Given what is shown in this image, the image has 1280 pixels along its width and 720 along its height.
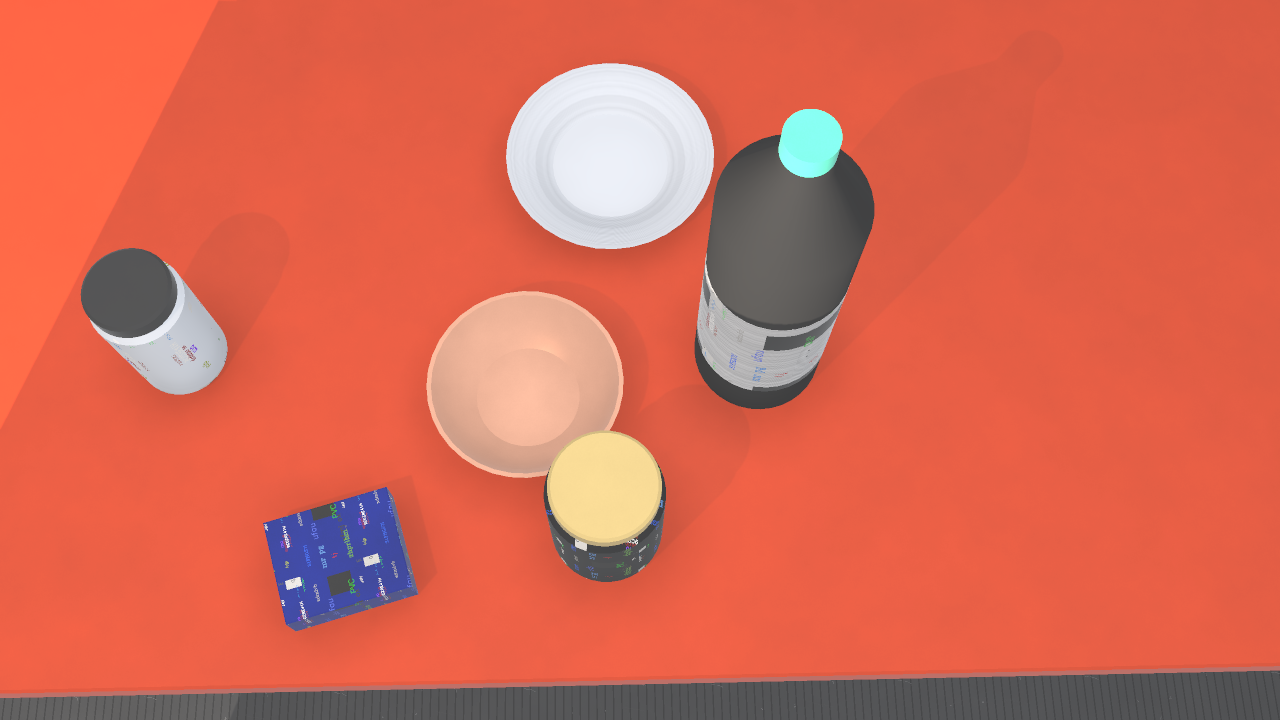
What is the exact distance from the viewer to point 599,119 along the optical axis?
1.031 m

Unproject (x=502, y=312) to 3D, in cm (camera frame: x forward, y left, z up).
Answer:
(95.6, 9.5, 3.3)

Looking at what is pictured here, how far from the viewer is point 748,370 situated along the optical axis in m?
0.889

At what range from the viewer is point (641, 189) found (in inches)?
39.84

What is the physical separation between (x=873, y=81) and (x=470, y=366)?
37.6 centimetres

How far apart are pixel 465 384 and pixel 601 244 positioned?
0.138 m

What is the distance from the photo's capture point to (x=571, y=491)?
81.8cm

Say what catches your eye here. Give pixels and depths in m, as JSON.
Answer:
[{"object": "plate", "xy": [610, 156], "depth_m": 1.021}, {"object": "bowl", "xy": [523, 381], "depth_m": 0.962}]

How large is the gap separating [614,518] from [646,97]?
0.360m

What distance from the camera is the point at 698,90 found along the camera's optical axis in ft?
3.426

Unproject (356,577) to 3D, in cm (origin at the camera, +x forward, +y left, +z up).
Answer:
(88.9, 18.2, -14.0)

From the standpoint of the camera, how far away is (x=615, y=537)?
809 mm

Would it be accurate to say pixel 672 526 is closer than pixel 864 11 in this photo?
Yes

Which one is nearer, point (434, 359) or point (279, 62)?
point (434, 359)

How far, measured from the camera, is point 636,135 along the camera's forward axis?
3.368 ft

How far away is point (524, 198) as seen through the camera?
991 mm

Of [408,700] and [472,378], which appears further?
[408,700]

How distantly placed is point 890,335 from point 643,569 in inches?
9.53
